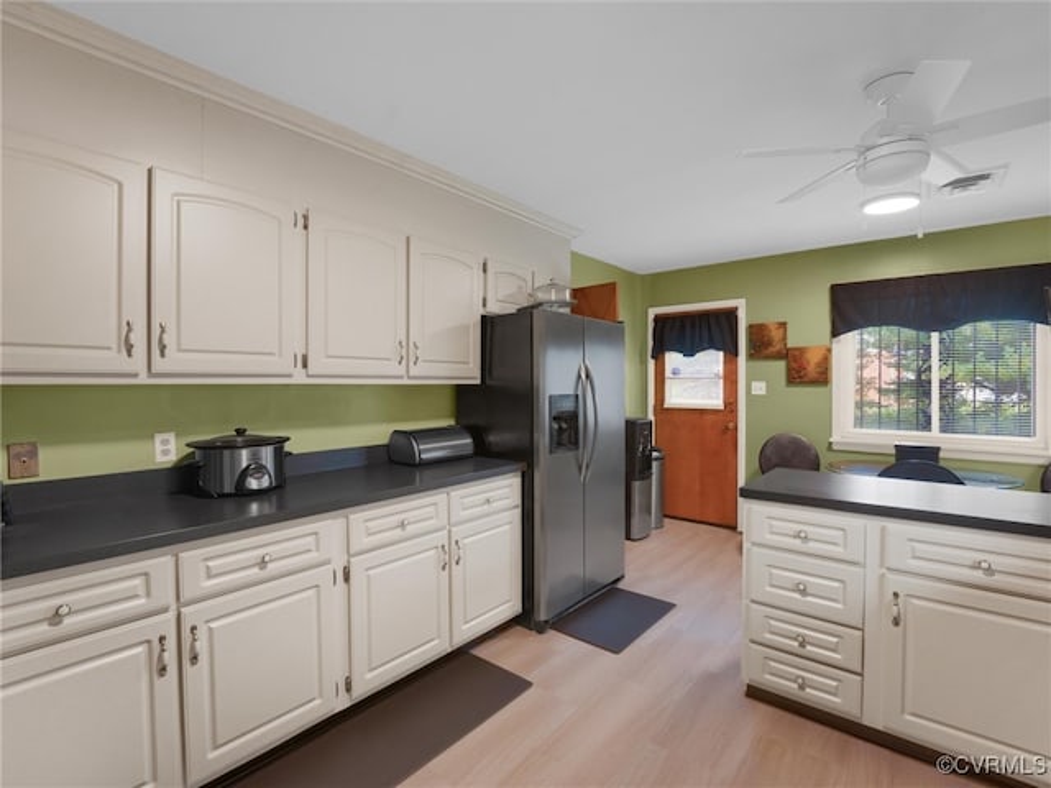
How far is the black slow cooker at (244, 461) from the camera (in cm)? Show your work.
Endpoints: (190, 453), (289, 441)
Physical span ≈ 38.4 cm
Span in pixels = √((289 − 190)² + (453 − 441)²) = 100 px
Focal length ≈ 490 px
Distance = focal length × physical span / span in pixels = 490 × 38.4 / 100 = 188.2 cm
